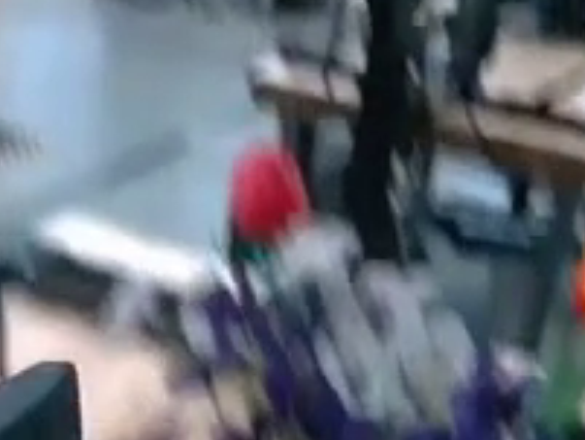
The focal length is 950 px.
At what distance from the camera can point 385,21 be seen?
0.74m

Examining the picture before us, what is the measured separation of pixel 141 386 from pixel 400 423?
1.808ft

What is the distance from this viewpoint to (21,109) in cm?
423.6

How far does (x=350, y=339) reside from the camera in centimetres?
34.4

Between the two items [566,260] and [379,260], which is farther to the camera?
[566,260]

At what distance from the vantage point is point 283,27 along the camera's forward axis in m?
5.99

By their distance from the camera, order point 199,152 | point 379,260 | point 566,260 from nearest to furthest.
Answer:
point 379,260
point 566,260
point 199,152

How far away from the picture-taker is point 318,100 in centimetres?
190.8

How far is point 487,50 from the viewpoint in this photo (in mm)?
2096

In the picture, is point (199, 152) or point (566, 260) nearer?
point (566, 260)

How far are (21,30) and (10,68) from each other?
0.60 m

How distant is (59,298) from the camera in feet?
3.09

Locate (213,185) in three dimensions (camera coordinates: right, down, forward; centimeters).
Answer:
(-30.2, -13.3, 367.5)

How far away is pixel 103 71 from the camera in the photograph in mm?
4968

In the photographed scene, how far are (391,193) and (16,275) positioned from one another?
1.362 ft

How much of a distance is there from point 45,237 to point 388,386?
0.79 meters

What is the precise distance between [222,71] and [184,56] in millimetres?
270

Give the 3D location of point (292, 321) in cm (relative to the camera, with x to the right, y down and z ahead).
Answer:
(0.0, 3.8, 34.9)

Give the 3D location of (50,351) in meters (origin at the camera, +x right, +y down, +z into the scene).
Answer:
(-0.220, 0.120, 0.863)

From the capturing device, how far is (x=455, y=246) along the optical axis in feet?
9.51

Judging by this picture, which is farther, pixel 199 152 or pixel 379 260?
pixel 199 152

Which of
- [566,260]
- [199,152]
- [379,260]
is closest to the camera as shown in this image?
[379,260]

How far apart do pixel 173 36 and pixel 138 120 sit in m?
1.46
